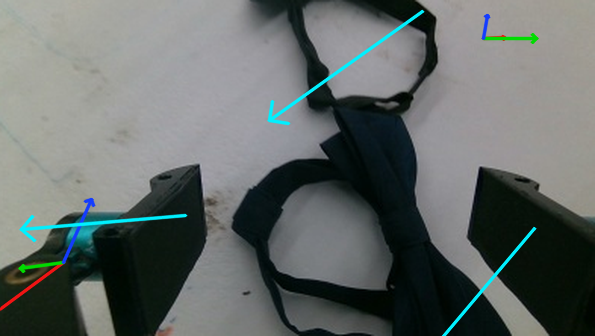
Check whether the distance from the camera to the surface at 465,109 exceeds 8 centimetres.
Yes
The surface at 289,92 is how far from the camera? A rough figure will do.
Approx. 19 centimetres
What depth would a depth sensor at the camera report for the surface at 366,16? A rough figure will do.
Approx. 21 centimetres
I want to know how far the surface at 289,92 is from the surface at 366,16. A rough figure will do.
Approx. 8 centimetres
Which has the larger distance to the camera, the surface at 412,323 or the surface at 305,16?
The surface at 305,16
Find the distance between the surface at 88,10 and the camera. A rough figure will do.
Approx. 23 centimetres
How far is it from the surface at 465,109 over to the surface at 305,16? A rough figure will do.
Approx. 12 centimetres
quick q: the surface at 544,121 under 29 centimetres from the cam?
Yes
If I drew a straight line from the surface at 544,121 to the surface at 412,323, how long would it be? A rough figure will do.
Approx. 14 centimetres
